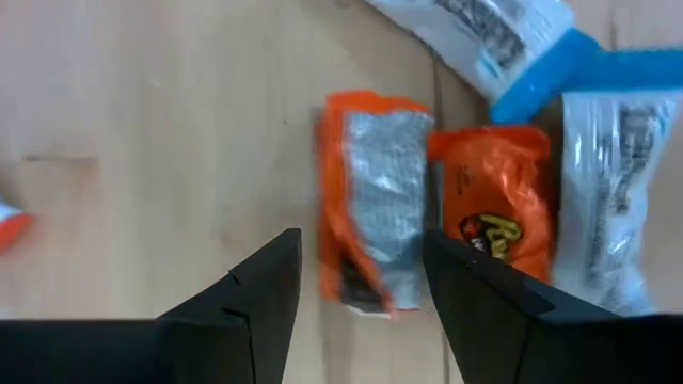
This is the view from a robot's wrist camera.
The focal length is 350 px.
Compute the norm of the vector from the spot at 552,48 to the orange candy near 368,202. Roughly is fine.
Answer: about 7 cm
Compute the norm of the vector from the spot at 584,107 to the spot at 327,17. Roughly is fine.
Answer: about 9 cm
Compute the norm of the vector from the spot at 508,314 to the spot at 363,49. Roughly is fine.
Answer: about 10 cm
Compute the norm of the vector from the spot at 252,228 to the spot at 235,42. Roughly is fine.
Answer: about 7 cm
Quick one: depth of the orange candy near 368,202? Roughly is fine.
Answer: about 11 cm
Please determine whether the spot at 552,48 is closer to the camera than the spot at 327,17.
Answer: yep
